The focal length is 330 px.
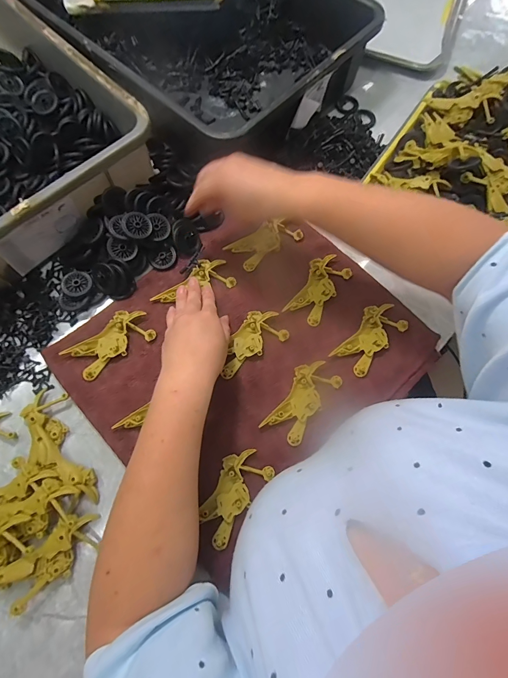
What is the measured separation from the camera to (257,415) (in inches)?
15.40

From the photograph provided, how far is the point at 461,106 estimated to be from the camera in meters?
0.501

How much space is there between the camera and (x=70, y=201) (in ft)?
1.324

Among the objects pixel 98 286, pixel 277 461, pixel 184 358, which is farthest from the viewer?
pixel 98 286

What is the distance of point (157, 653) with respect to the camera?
0.739 ft

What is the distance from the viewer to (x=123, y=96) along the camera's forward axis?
1.377 feet

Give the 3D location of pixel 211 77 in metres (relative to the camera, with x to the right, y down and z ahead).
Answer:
(-0.073, -0.448, 0.563)

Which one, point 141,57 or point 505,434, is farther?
point 141,57

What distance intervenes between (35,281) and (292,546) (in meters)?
0.442

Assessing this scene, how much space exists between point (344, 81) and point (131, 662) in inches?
29.65

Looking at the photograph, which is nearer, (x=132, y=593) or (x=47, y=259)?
(x=132, y=593)

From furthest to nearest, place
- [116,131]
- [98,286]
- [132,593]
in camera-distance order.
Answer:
[116,131], [98,286], [132,593]

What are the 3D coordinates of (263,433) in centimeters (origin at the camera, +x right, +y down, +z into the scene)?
(1.1, 11.0, 38.3)

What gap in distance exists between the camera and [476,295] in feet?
0.968

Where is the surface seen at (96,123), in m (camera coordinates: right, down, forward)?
(-0.227, -0.310, 0.474)

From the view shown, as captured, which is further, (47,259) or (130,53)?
(130,53)

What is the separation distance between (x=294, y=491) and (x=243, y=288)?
0.258 m

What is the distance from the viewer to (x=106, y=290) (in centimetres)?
43.2

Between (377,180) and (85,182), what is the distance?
15.59 inches

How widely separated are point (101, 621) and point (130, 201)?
0.436m

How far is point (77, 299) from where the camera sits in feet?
1.394

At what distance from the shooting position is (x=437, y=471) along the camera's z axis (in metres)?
0.229

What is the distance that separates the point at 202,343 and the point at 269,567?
0.201 metres
